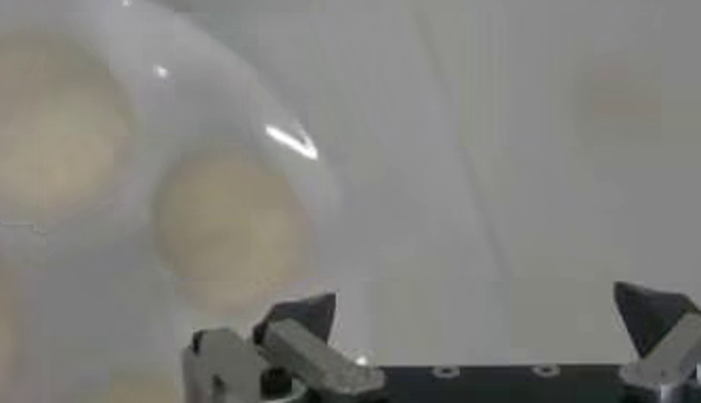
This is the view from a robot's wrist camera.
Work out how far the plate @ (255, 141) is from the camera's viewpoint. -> 41.7 cm.
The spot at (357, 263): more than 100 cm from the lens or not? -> No.
